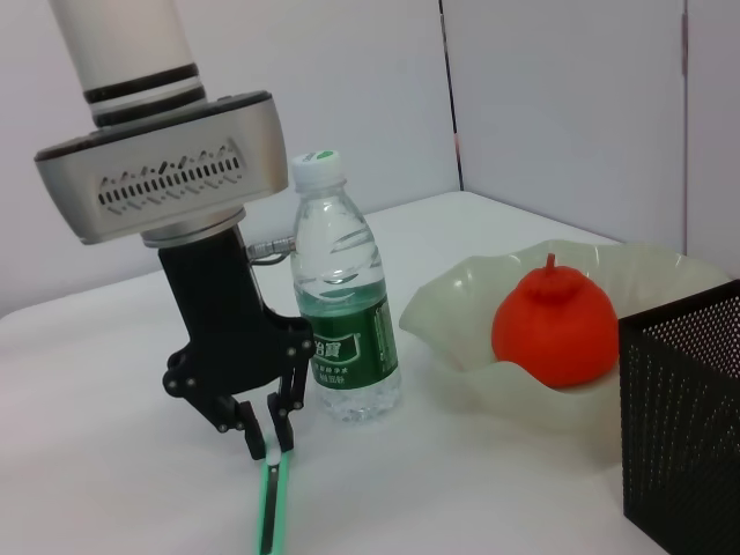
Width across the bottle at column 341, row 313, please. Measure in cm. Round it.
6

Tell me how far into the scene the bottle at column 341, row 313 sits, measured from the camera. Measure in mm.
441

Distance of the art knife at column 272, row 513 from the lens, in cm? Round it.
40

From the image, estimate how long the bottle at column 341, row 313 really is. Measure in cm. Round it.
18

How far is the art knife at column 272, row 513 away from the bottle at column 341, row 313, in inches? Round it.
5

